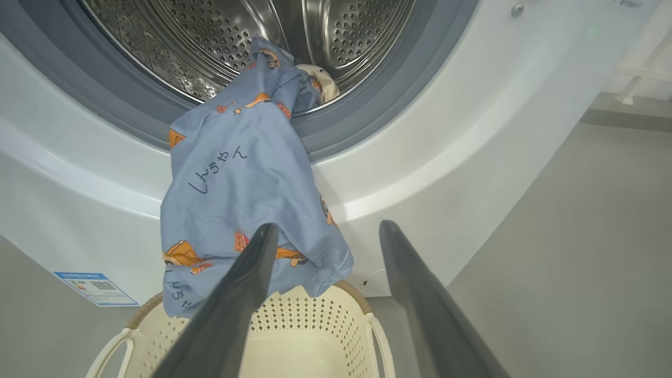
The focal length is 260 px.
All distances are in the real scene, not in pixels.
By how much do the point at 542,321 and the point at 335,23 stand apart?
0.620m

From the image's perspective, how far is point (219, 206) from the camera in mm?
204

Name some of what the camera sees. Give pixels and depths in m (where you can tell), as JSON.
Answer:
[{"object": "drum", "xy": [220, 31]}, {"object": "cream garment", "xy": [323, 84], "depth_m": 0.315}]

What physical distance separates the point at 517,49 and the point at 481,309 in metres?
0.416

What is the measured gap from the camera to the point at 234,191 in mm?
203

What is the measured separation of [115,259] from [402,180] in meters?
0.341

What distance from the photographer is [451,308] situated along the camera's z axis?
61 mm

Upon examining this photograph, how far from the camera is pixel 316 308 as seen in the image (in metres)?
0.367

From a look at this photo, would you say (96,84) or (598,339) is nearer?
(96,84)

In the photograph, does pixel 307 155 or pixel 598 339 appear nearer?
pixel 307 155

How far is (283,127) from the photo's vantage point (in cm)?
21.4

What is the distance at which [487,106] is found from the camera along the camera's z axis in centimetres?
20.8

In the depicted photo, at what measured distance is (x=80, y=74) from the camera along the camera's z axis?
18.4cm

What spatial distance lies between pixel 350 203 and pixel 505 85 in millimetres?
171

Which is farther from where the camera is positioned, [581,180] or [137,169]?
[581,180]

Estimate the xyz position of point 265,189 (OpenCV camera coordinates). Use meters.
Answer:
(-0.055, 0.004, 0.211)

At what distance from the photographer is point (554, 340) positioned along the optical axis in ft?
1.300

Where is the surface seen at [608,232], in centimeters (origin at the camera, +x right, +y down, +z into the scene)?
(62.7, 11.1, 55.9)
